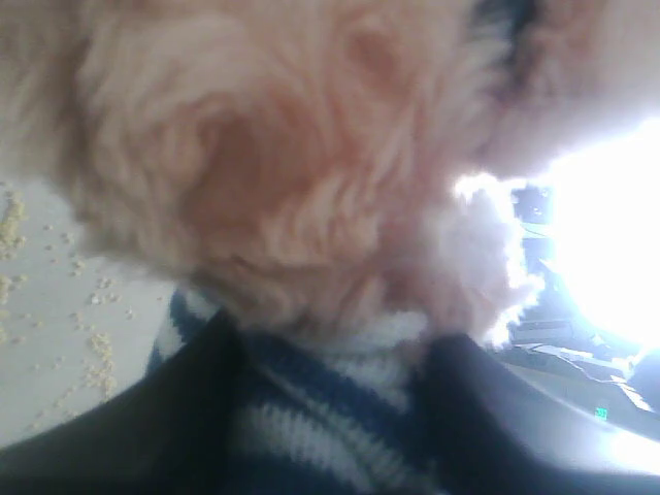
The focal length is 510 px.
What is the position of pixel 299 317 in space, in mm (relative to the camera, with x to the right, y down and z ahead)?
(-5, 16, 87)

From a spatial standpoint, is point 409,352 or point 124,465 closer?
point 124,465

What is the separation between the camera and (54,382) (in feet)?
0.556

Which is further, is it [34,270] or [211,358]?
[34,270]

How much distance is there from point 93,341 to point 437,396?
0.462 feet

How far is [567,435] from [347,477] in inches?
1.54

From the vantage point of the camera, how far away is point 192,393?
76 mm

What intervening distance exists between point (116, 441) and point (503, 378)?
0.056m

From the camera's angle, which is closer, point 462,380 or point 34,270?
point 462,380

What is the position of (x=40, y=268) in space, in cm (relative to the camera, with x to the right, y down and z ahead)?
(-8.8, 1.4, 15.7)

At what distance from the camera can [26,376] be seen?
0.158 meters

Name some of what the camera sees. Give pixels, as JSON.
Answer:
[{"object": "fur", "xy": [309, 175]}]

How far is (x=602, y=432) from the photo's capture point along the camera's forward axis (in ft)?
0.221

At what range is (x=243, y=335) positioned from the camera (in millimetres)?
94

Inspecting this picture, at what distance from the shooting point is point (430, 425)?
0.092m

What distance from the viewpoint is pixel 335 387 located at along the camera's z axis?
0.087m

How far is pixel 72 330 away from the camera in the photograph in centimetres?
17.3
